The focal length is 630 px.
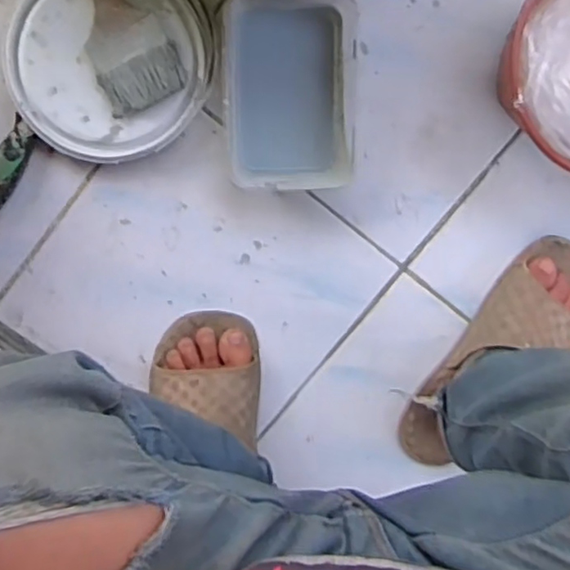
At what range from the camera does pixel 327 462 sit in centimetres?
69.1

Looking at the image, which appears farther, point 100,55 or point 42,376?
point 100,55

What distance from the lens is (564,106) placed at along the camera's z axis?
19.12 inches

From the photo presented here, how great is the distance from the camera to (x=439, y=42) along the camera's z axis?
582mm

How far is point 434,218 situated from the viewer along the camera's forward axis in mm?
634

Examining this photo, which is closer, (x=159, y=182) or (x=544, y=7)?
(x=544, y=7)

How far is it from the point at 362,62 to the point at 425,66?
0.198 feet

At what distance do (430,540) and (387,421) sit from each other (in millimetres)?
267

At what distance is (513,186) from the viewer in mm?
637

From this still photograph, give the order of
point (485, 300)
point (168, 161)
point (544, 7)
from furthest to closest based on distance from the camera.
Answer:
point (485, 300)
point (168, 161)
point (544, 7)

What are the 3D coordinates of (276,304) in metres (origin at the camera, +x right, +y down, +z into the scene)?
(-0.010, 0.019, 0.642)

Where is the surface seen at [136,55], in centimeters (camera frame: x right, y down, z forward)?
(-13.0, -20.0, 52.4)

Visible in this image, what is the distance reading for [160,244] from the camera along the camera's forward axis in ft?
1.998

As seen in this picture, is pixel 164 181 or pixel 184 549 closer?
pixel 184 549

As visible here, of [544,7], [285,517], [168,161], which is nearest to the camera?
[285,517]

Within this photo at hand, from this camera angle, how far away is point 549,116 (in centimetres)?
50.7

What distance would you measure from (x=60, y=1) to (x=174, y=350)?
1.119 feet

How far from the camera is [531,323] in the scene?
61.0 centimetres

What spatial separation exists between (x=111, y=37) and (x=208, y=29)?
0.289ft

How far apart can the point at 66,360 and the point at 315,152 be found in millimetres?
367

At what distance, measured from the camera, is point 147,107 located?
0.540 meters

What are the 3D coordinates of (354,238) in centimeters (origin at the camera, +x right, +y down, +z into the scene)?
(6.9, -4.8, 63.1)

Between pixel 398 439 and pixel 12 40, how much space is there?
544mm
